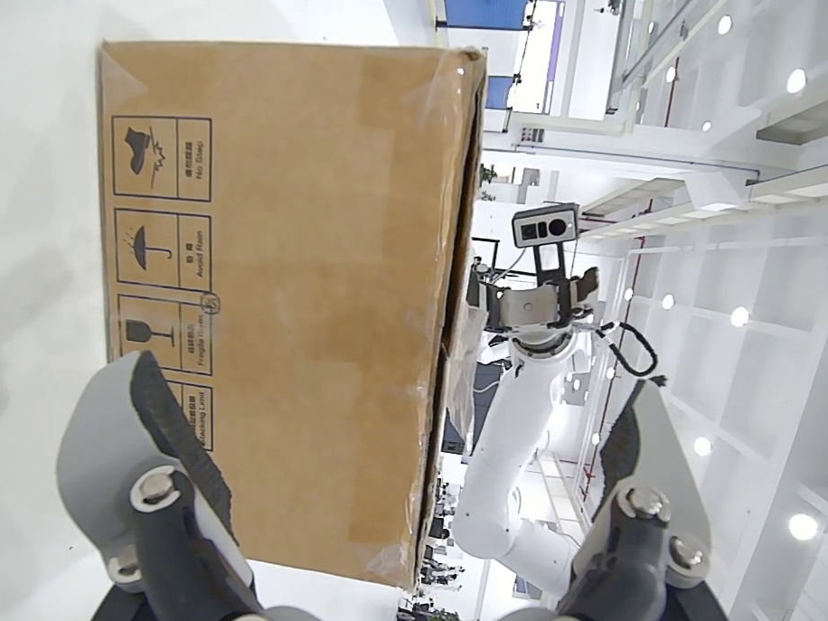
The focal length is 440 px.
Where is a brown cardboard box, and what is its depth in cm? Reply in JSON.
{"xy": [286, 197], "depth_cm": 17.5}
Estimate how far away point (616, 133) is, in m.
5.01
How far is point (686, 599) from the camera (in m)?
0.07
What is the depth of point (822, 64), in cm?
327.5
